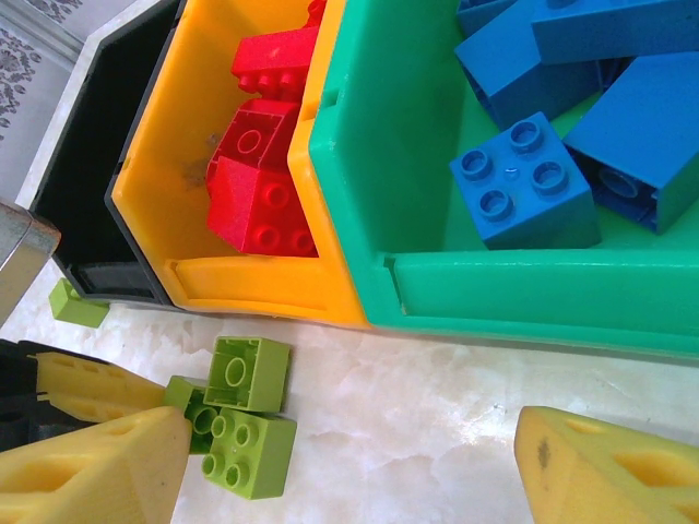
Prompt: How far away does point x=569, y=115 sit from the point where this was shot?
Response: The camera is 16.4 centimetres from point x=569, y=115.

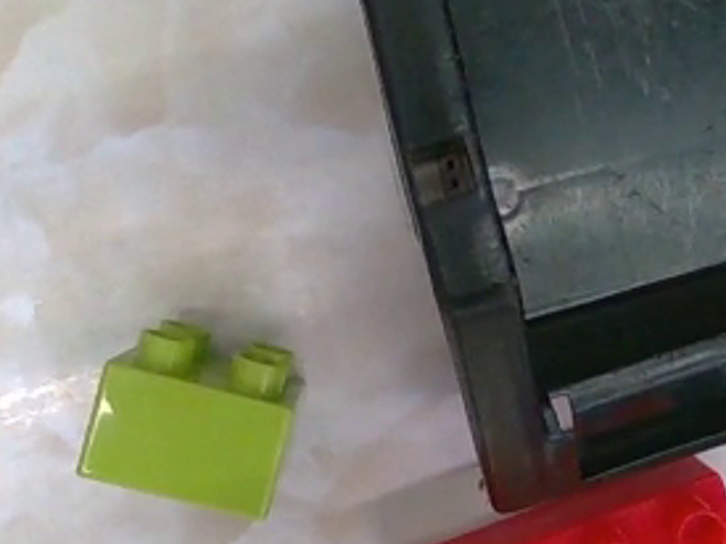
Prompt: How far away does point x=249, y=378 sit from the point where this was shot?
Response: The camera is 17.5 centimetres from point x=249, y=378.

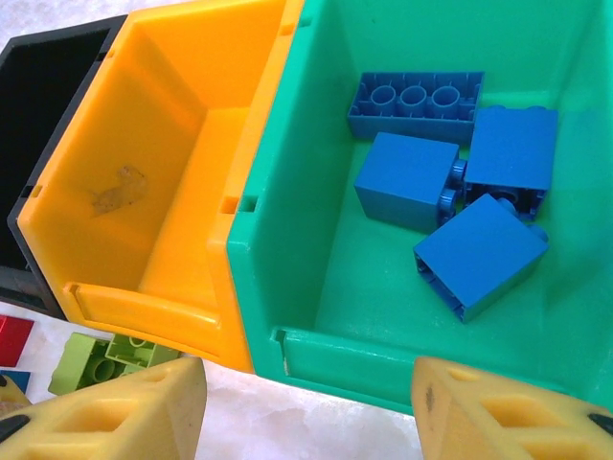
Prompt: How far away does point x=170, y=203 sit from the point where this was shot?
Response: The camera is 25.5 centimetres from point x=170, y=203.

